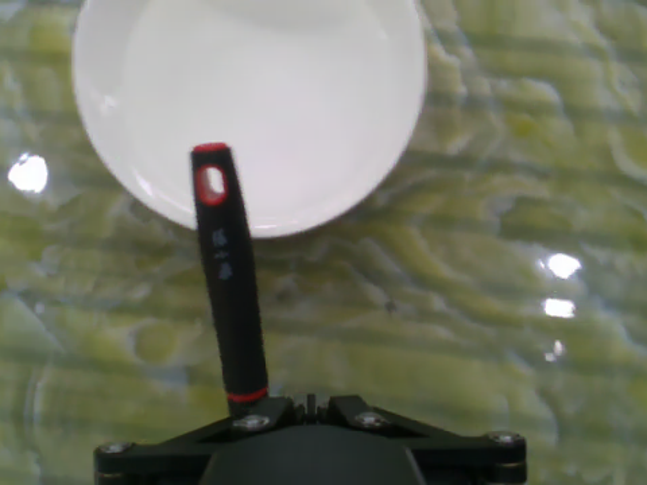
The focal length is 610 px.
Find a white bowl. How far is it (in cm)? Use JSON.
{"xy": [285, 78], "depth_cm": 38.1}
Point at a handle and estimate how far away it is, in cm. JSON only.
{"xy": [219, 202], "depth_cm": 28.6}
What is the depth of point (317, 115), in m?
0.376
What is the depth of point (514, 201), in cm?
39.4
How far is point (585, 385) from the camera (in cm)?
38.9
